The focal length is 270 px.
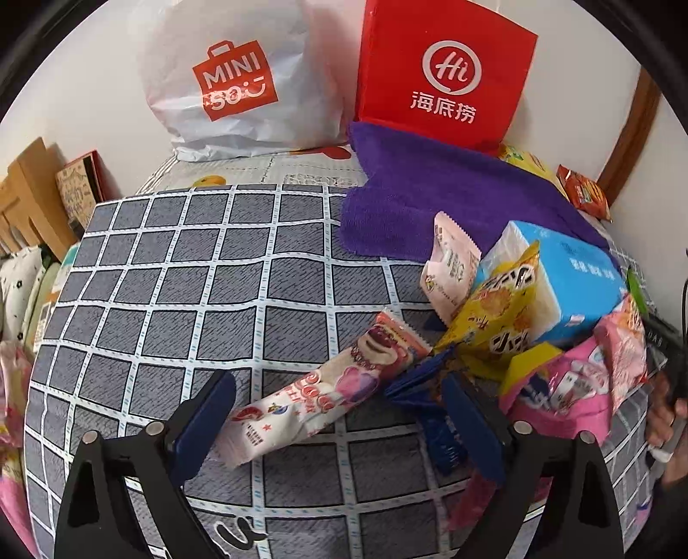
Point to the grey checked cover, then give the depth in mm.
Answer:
[172, 275], 165 mm

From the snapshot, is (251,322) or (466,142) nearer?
(251,322)

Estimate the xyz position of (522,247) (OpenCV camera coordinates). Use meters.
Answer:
(0.125, -0.035, 0.146)

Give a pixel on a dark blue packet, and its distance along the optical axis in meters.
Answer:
(434, 426), 0.115 meters

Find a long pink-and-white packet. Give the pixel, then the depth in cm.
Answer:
(327, 387), 10.8 cm

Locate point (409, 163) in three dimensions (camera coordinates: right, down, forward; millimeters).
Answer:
(85, -166, 285)

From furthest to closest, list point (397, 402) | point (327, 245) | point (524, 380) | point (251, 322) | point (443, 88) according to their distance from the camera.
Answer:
point (443, 88), point (327, 245), point (251, 322), point (397, 402), point (524, 380)

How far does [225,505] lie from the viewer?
3.42 inches

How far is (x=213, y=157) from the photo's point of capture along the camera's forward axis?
0.938 ft

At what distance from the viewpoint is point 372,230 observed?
18.3 cm

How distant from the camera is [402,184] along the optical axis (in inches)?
9.06

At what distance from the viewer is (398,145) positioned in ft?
0.96

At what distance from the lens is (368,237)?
18.6 cm

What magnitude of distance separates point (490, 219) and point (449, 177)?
8.4 cm

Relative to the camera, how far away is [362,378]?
113 millimetres

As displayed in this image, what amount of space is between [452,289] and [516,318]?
0.146 feet

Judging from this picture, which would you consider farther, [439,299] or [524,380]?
[439,299]

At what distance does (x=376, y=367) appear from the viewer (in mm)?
117

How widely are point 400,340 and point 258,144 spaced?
30.2cm

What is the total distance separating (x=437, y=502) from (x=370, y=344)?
3.54 inches
